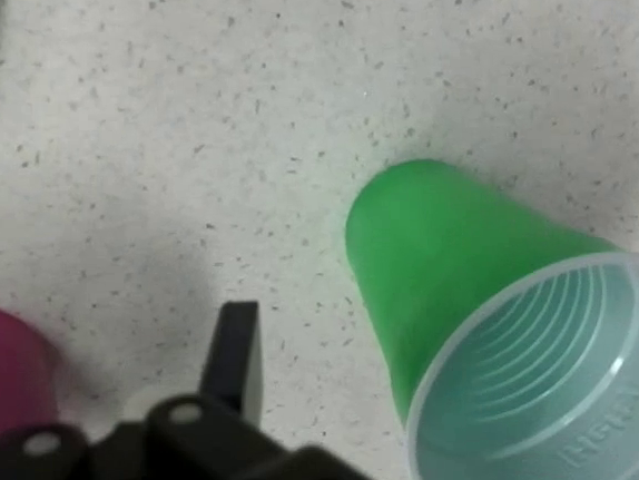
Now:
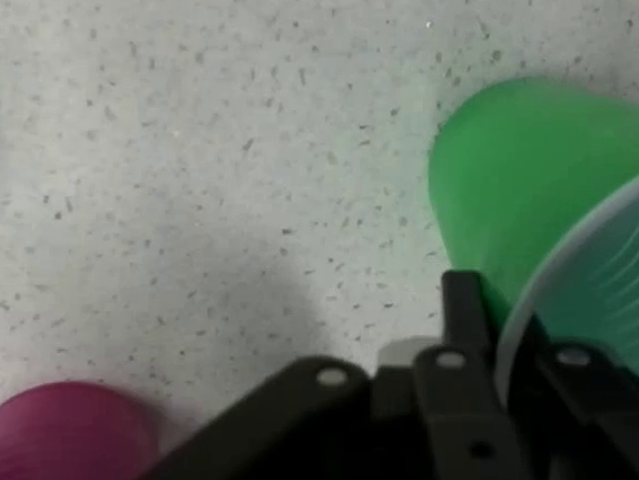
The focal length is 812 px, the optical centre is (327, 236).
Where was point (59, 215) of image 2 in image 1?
[26, 164]
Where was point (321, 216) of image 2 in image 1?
[240, 221]
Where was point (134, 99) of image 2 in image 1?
[118, 87]
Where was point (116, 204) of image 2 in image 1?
[77, 167]
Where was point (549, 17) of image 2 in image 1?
[456, 113]
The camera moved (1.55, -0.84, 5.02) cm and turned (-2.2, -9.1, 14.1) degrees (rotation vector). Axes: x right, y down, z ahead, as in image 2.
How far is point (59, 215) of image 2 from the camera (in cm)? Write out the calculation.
Match in image 1: (26, 164)
Lens distortion: small
With the camera's turn undone = (26, 164) rotated by (2.2, 9.1, -14.1) degrees = (152, 194)
Disparity in x = 152 - 59 = 93 px
Pixels from centre = 152 - 327 = -175 px
Depth = (focal length × move right - pixels from centre × move ahead) / disparity = (812 × 1.55 - (-175) × 5.02) / 93 = (1258.6 - (-878.5)) / 93 = 2137.1 / 93 = 23.0 cm
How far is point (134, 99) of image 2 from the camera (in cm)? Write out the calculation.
Match in image 1: (118, 87)
Lens distortion: small
With the camera's turn undone = (118, 87) rotated by (2.2, 9.1, -14.1) degrees = (216, 99)
Disparity in x = 216 - 134 = 82 px
Pixels from centre = 216 - 327 = -111 px
Depth = (focal length × move right - pixels from centre × move ahead) / disparity = (812 × 1.55 - (-111) × 5.02) / 82 = (1258.6 - (-557.22)) / 82 = 1815.82 / 82 = 22.1 cm
